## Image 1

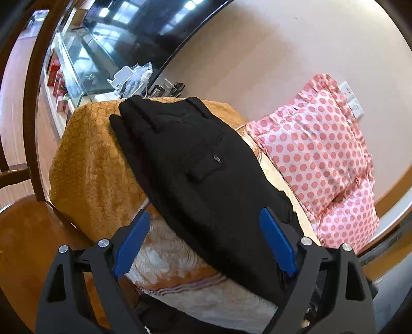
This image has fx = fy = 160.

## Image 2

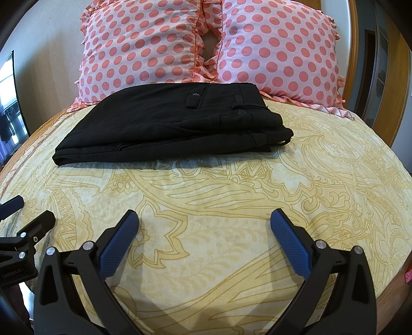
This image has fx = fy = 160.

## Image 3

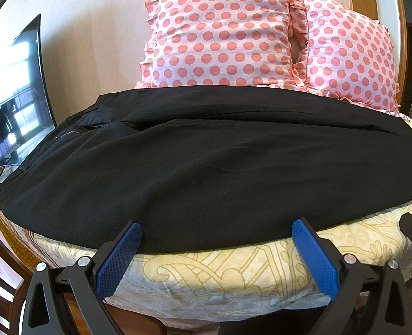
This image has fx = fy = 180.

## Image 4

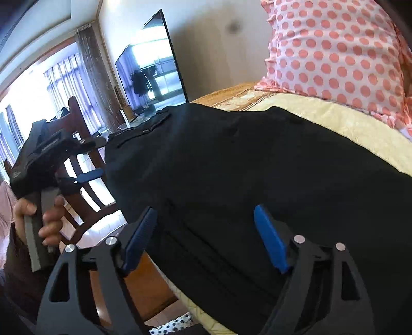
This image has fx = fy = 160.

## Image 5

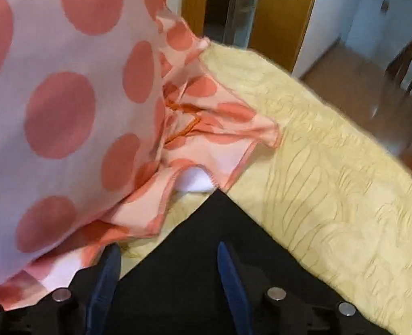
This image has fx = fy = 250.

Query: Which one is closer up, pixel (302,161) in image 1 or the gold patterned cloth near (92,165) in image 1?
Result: The gold patterned cloth near (92,165) in image 1
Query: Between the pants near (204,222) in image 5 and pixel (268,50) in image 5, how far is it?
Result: 136.1 centimeters
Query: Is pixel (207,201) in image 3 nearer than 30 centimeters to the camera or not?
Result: Yes
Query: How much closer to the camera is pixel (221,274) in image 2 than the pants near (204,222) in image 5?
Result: 4.8 centimeters
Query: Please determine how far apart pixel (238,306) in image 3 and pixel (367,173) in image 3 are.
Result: 17.8 centimeters
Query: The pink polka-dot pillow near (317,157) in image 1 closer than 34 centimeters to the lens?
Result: No
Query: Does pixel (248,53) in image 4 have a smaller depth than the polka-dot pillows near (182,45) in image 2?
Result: No
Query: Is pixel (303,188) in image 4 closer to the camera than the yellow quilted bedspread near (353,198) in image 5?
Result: Yes
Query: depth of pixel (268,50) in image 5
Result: 124.9 centimeters
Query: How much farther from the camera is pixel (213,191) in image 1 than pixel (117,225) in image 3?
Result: 4.2 centimeters
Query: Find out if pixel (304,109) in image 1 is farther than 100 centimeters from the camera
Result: No
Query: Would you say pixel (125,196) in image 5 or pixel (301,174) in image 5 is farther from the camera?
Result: Pixel (301,174) in image 5
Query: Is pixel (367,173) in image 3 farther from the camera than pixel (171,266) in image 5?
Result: Yes
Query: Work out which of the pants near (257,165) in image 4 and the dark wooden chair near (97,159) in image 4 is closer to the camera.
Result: The pants
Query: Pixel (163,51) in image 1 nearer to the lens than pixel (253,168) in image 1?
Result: No
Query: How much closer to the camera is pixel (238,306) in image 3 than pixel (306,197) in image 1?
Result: 41.9 centimeters
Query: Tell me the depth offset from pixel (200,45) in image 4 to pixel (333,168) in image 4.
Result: -53.1 centimeters
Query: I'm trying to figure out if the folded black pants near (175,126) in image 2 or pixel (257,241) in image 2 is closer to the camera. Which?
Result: Pixel (257,241) in image 2
